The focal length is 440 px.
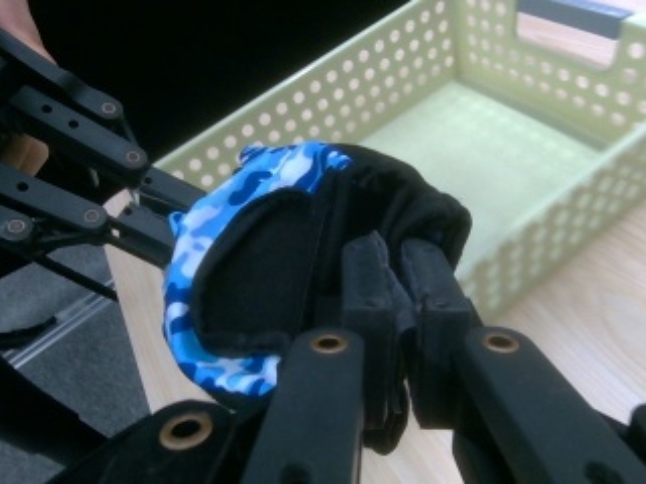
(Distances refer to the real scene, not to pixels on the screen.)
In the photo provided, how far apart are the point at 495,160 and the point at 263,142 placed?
6.74 inches

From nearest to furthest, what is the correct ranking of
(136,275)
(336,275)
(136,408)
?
(336,275) < (136,275) < (136,408)

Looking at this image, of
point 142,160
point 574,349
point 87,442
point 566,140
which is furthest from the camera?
point 87,442

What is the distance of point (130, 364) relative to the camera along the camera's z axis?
119.1 centimetres

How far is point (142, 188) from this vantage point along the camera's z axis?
17.7 centimetres

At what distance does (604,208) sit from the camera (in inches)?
9.05

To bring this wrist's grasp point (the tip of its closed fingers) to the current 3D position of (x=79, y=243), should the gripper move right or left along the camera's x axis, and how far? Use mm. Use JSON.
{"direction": "left", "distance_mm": 102}

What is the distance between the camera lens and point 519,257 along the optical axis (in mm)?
210

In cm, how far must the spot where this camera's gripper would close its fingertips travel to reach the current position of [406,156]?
24.8

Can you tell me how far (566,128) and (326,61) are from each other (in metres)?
0.179

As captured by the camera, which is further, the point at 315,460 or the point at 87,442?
the point at 87,442

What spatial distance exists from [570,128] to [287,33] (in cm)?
41.4

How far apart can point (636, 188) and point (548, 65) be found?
0.115 meters

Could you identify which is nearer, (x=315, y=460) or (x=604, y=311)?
(x=315, y=460)

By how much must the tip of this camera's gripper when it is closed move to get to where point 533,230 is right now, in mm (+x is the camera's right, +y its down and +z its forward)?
(84, -12, 88)

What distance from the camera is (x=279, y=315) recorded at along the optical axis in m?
0.100

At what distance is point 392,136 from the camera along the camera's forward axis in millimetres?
361

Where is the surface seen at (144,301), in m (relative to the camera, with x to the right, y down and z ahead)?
(-0.140, 0.047, 0.353)

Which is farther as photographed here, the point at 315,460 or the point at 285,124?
the point at 285,124

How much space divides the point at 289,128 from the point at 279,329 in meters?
0.261

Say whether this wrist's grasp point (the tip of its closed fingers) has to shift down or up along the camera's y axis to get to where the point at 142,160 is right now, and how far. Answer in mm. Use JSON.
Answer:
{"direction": "up", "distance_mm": 39}

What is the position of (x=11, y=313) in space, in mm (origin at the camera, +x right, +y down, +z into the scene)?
(-1035, 239, 1508)

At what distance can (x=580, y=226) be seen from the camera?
0.226 m

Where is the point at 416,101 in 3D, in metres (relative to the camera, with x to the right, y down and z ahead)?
(0.081, -0.120, 0.371)

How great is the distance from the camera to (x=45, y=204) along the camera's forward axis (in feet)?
0.516

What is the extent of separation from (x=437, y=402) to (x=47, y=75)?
0.185 metres

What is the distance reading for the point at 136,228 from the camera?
0.545 feet
